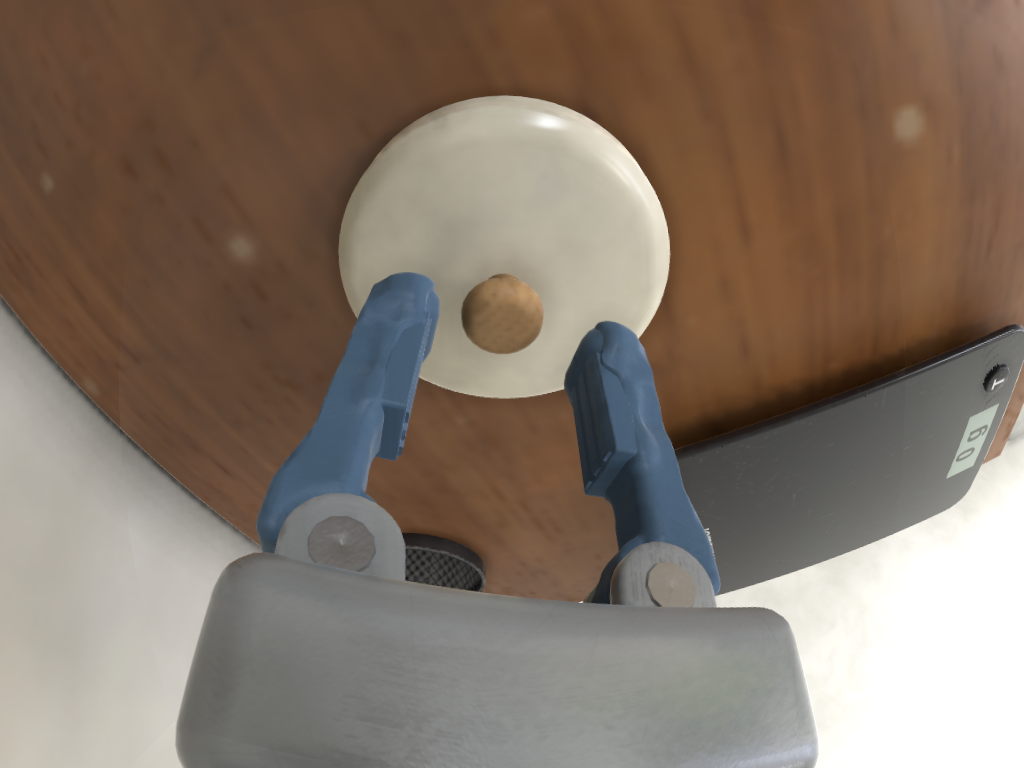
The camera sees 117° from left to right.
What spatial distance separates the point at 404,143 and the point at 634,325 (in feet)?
0.281

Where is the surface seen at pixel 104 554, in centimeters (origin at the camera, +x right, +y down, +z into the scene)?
(-21.2, 8.9, 18.9)

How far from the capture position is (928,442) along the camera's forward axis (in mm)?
199

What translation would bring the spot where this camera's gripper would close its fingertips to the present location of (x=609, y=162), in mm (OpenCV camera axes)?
(26, -45, -5)

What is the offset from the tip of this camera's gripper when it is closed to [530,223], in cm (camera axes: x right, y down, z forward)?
(0.6, -3.0, 0.2)

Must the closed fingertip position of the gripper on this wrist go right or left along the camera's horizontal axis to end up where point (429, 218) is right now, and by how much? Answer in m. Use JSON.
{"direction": "left", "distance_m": 0.020}

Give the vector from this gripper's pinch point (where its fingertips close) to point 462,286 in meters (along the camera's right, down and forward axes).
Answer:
(-0.012, -0.015, 0.014)

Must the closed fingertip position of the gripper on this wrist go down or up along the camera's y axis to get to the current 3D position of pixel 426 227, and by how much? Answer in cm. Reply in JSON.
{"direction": "up", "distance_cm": 3.0}

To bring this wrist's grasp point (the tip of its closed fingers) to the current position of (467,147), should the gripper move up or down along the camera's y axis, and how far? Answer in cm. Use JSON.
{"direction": "up", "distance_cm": 4.7}

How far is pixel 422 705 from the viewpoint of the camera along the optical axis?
0.124ft

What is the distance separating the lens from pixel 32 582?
0.470 feet

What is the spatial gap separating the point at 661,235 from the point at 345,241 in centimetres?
9.0

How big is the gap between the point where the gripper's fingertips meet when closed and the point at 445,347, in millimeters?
36

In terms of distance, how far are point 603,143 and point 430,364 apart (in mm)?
86

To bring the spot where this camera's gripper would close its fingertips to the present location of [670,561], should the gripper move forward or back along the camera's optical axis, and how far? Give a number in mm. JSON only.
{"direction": "back", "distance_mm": 47}

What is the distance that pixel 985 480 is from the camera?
1.477 m

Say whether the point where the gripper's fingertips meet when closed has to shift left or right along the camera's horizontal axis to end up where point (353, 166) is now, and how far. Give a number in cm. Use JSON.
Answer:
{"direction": "left", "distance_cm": 4.7}

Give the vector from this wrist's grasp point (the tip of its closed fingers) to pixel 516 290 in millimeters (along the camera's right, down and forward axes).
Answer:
(3, -11, -3)

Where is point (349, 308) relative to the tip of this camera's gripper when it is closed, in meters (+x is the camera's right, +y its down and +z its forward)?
(-0.057, -0.016, 0.049)

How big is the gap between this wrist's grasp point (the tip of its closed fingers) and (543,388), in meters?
0.049
